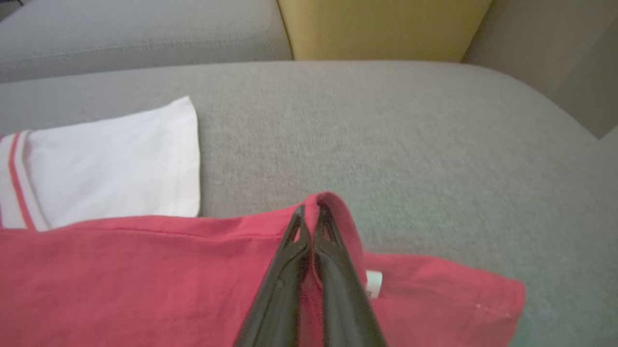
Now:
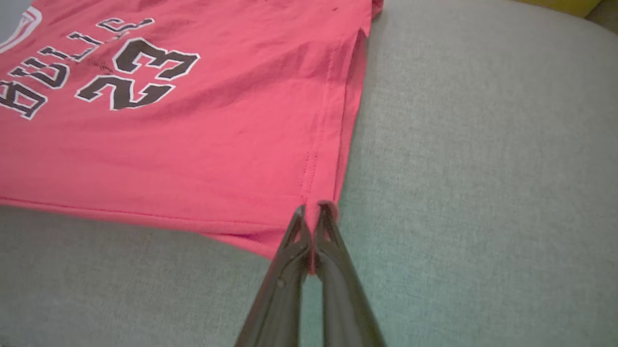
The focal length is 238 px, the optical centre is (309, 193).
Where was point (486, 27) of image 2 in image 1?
[395, 93]
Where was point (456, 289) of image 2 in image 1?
out of view
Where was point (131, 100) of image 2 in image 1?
out of view
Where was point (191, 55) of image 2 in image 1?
out of view
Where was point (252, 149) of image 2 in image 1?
out of view
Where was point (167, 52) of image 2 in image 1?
out of view
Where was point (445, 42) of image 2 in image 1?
[360, 120]
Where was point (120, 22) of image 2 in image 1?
out of view
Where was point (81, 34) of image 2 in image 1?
out of view
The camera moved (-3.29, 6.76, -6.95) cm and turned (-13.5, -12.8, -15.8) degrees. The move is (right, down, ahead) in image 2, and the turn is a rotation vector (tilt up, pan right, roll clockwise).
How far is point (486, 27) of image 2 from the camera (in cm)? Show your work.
Same point in image 1: (395, 93)
Lens distortion: too large to triangulate
Depth by eye: about 24.4 cm
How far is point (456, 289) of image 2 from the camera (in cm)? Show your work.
Same point in image 1: out of view, so can't triangulate
Depth by eye: about 15.1 cm
